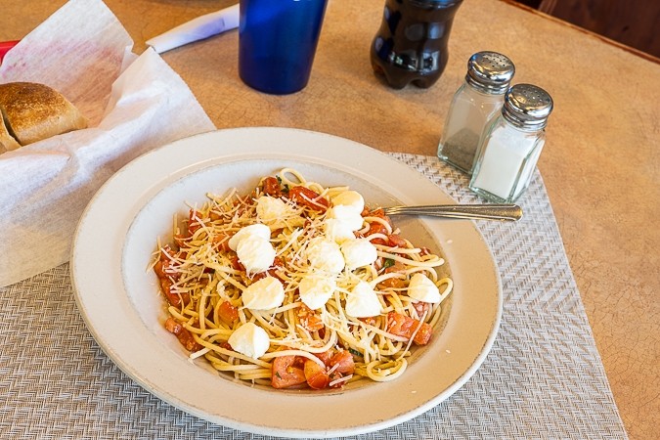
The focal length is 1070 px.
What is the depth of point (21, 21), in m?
0.976
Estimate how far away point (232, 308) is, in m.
0.705
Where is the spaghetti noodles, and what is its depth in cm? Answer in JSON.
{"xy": [297, 286], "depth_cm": 70.1}
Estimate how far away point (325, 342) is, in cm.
69.3
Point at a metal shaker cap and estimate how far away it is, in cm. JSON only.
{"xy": [490, 71], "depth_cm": 84.5}
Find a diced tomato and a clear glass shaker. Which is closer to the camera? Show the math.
Diced tomato: pixel (409, 328), depth ~ 70.9 cm
Clear glass shaker: pixel (474, 108), depth ~ 87.0 cm
Comparison: 70.9 < 87.0
Closer to the camera: diced tomato
